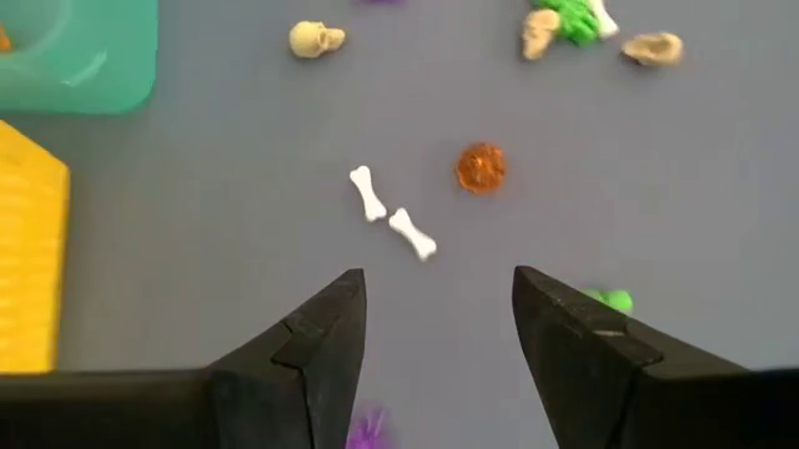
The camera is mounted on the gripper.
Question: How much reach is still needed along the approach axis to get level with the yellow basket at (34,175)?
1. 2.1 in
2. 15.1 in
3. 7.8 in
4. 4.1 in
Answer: 1.

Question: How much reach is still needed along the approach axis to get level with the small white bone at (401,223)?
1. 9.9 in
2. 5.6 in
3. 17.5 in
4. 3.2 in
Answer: 4.

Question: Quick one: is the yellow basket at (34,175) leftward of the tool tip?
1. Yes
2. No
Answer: 1.

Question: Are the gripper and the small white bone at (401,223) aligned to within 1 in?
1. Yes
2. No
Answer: 1.

